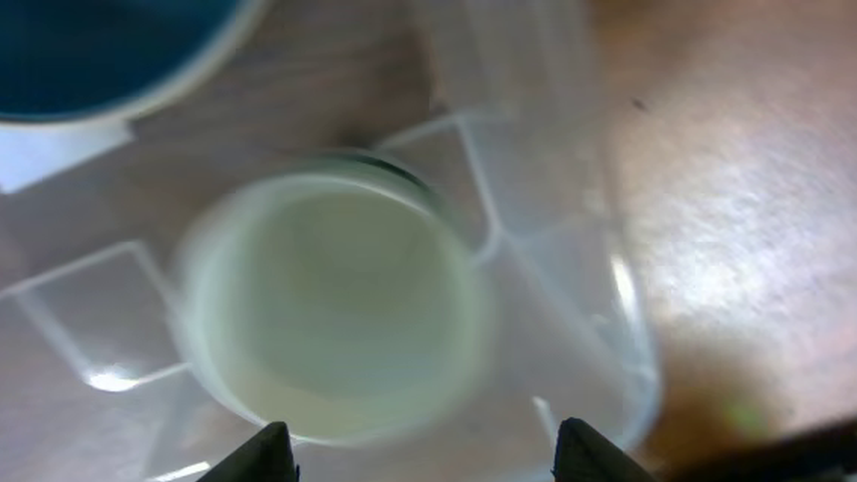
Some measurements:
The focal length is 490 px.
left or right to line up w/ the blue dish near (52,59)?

left

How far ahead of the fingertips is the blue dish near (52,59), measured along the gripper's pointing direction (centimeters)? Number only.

13.4

